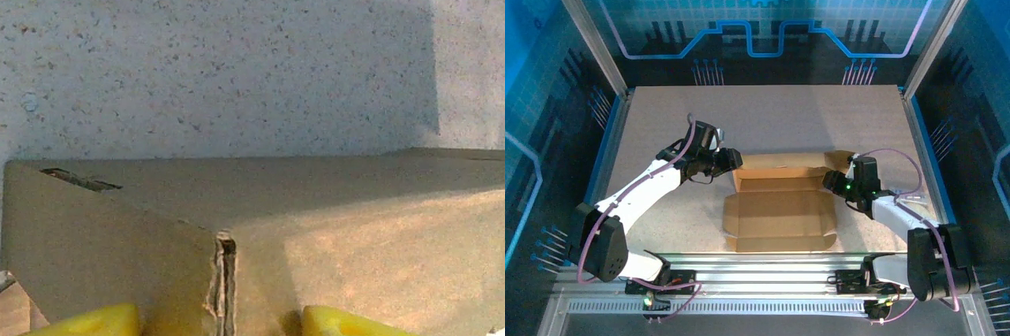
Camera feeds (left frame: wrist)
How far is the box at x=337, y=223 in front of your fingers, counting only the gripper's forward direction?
About 0.016 m.
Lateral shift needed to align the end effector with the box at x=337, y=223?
0.026 m right.
